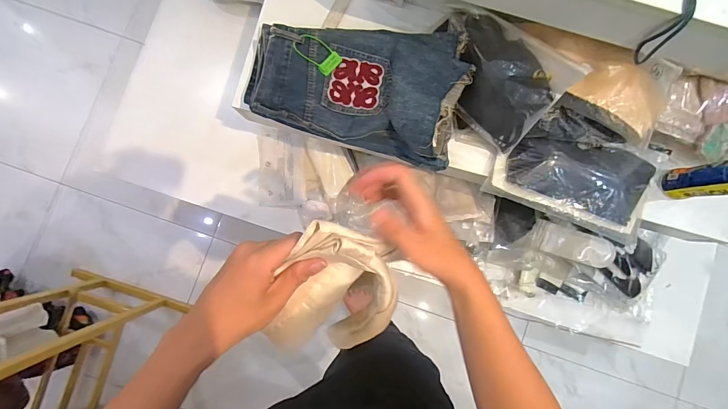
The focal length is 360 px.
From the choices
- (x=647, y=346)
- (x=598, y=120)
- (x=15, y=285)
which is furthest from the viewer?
(x=15, y=285)

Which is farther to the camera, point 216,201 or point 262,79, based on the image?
point 216,201

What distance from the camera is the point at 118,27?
4.698 ft

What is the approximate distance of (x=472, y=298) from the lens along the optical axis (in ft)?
1.170

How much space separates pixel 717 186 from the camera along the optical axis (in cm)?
62.6

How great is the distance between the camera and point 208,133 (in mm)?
1070

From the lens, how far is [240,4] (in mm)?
1050

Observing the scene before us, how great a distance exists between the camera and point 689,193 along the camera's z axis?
26.96 inches

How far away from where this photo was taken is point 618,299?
3.118 feet

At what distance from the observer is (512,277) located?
995 millimetres

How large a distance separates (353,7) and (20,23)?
4.904ft

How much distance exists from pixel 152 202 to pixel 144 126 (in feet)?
1.274

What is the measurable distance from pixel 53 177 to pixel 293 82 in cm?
133.9

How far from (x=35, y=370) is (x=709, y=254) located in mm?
1990

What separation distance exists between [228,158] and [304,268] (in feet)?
2.663

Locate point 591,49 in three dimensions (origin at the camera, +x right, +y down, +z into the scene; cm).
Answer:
(40.4, -27.6, 61.8)

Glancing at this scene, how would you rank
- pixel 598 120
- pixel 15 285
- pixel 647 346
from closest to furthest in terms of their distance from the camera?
pixel 598 120, pixel 647 346, pixel 15 285

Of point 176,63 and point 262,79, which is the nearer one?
point 262,79

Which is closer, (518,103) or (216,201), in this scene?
(518,103)

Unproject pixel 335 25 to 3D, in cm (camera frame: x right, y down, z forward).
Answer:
(-6.0, -38.7, 77.5)

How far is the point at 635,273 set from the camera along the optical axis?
0.936m

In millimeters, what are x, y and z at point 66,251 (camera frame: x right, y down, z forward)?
(-1071, 168, 1358)

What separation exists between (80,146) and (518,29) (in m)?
1.516
